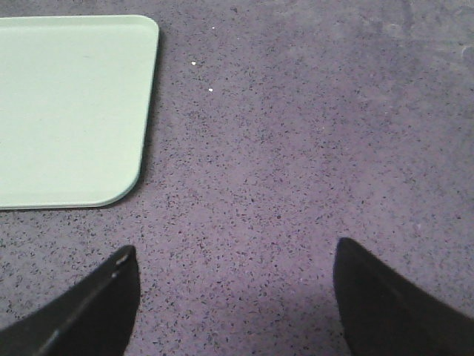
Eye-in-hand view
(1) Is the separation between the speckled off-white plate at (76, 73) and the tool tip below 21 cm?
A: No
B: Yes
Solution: A: No
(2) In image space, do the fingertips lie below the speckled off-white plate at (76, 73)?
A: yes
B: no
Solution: A: yes
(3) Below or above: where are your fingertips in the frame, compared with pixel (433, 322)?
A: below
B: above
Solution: B: above
